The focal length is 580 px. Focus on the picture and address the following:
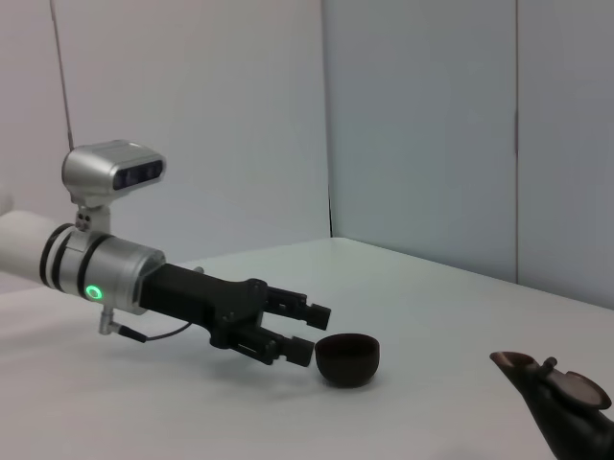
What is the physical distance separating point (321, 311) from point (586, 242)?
0.313m

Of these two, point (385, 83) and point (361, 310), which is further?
point (385, 83)

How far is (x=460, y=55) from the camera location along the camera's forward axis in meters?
0.723

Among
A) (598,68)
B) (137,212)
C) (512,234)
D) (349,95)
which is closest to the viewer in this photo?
(598,68)

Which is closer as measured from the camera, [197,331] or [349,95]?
[197,331]

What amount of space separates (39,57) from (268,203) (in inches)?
14.97

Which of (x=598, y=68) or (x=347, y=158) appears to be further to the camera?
(x=347, y=158)

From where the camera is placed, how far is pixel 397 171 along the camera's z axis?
855 millimetres

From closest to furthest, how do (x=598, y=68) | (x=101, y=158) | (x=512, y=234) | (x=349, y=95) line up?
(x=101, y=158)
(x=598, y=68)
(x=512, y=234)
(x=349, y=95)

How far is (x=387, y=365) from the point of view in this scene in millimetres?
481

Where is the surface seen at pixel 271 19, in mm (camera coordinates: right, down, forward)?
(-64, -325, 895)

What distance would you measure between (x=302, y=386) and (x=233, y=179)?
506 millimetres

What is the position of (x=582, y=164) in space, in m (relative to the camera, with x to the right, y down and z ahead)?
(0.278, -0.069, 0.606)

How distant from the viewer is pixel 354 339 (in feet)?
1.508

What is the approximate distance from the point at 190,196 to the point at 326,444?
0.564 meters

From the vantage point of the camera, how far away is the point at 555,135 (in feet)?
2.060

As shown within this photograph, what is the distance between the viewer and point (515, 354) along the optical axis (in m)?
0.244

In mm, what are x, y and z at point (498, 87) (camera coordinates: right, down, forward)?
(216, -168, 682)

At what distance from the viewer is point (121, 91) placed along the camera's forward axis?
78.8 cm

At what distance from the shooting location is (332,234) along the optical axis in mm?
1027

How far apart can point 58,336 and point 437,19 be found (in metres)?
0.580

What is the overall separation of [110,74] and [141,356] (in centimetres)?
42.3

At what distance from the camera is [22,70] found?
0.722 m
